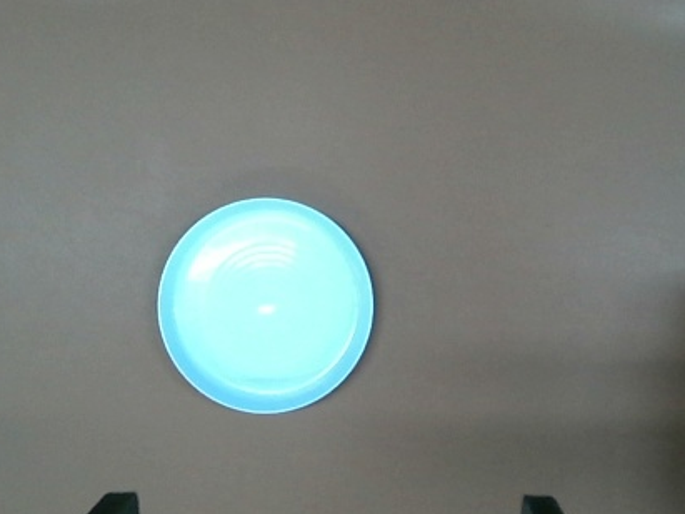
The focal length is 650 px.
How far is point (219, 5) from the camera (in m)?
0.576
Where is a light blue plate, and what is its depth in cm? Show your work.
Position in the image: (267, 287)
Edges: (265, 199), (265, 413)
Span in the image = 413 - 199 = 214 px
Actual span ≈ 18.5 cm
Distance from the camera = focal length · actual span / span in the image = 650 · 18.5 / 214 = 56.2 cm
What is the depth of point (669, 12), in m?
0.584
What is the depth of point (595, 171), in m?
0.581
